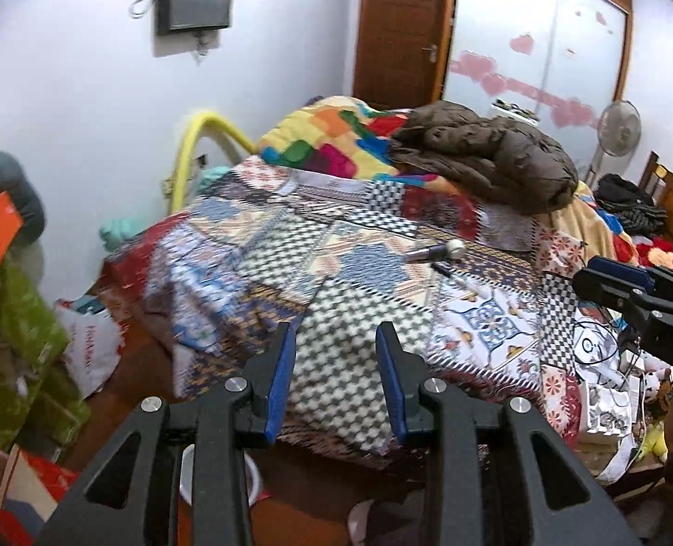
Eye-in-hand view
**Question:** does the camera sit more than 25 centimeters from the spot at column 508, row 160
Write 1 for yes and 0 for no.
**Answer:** 1

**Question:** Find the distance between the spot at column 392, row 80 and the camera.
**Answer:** 236.4 centimeters

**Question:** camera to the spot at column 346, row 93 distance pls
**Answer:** 261.4 centimeters

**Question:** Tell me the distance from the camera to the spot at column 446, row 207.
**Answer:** 67.0 centimeters

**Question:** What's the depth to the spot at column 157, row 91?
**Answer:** 85.3 centimeters

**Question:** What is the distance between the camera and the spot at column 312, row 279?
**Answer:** 48.9 centimeters

